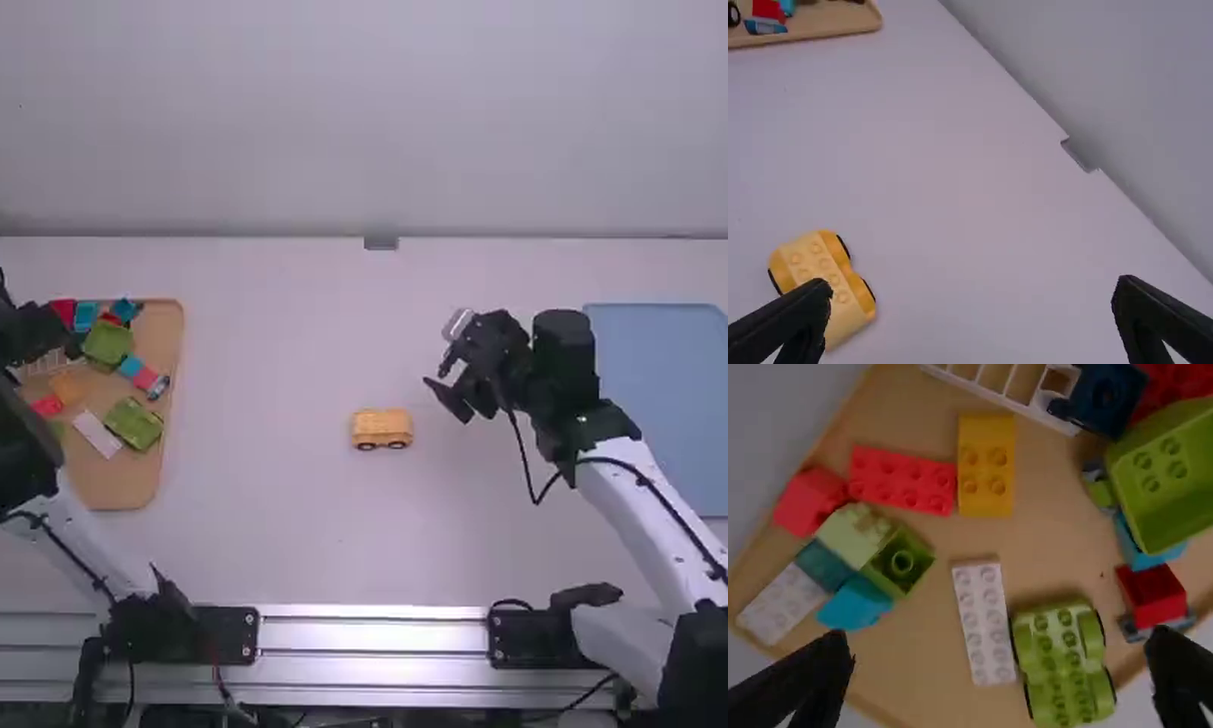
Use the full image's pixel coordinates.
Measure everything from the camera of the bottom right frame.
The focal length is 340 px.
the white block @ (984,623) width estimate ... 32 mm
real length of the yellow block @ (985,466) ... 60 mm
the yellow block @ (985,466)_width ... 33 mm
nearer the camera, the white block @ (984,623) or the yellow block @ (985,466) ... The yellow block
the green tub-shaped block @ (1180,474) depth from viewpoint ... 176 mm
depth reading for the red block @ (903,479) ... 200 mm
